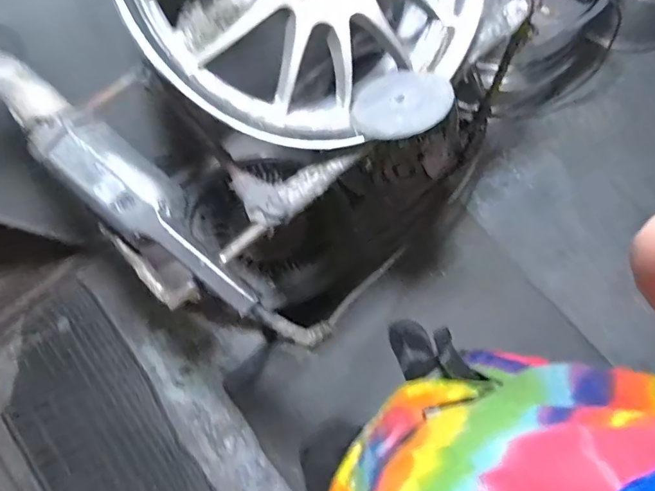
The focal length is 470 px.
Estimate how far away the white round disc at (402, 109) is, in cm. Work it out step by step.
Edges: (351, 110), (455, 99)
Real size ≈ 14.8 cm
Size in pixels = √((455 − 351)² + (110 − 99)²) = 105 px
Depth = focal length × real size / size in pixels = 470 × 14.8 / 105 = 66.2 cm
